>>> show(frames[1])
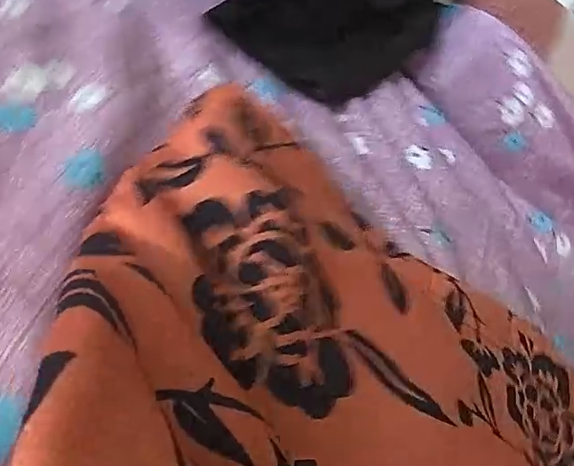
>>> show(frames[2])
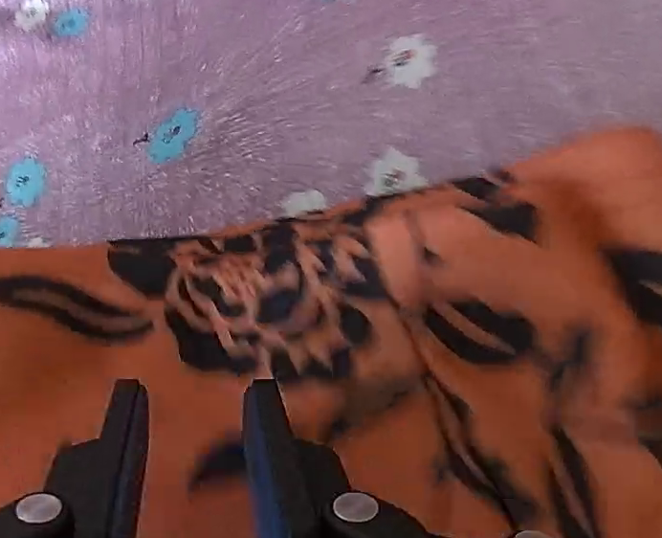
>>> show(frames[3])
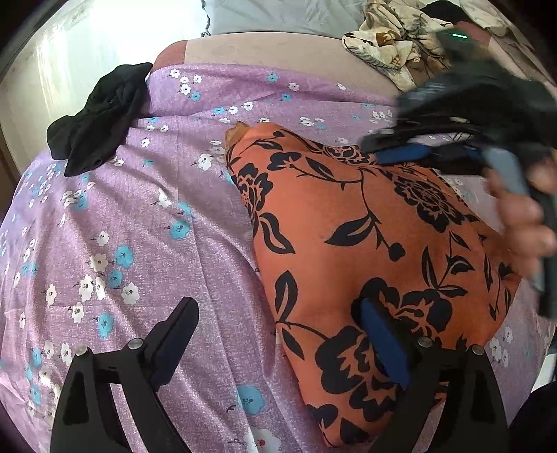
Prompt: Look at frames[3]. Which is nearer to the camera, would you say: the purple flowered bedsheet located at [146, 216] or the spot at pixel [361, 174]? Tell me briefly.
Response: The spot at pixel [361, 174] is nearer the lens.

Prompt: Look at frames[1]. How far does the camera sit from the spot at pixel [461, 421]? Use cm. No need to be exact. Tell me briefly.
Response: 18 cm or so.

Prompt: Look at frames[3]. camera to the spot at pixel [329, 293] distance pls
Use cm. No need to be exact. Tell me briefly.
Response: About 10 cm.

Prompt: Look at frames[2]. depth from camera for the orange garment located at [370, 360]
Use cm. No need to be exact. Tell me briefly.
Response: Roughly 13 cm.

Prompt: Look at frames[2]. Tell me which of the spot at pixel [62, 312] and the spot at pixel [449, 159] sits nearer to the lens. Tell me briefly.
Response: The spot at pixel [62, 312], by the look of it.

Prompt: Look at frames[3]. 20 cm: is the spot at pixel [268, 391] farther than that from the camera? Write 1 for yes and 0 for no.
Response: 0

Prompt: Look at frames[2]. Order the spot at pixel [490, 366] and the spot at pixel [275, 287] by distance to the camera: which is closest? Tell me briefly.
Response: The spot at pixel [490, 366], by the look of it.

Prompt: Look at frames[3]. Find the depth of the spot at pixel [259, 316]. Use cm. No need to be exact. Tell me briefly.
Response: The spot at pixel [259, 316] sits about 14 cm away.

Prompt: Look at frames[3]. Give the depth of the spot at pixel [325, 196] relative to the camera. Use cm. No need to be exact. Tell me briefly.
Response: That's 13 cm.

